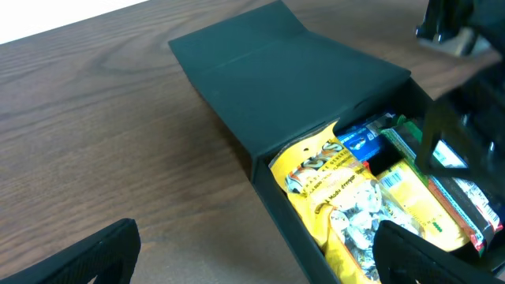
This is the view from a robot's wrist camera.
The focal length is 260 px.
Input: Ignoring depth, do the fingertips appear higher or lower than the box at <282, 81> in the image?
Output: lower
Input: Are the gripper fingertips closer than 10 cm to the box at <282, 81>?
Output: no
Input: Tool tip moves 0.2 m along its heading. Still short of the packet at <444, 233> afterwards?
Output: no
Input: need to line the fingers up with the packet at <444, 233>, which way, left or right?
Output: right
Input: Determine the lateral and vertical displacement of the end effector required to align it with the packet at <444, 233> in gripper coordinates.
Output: 17.9 cm to the right, 10.9 cm down
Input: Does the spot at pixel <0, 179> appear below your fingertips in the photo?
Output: no
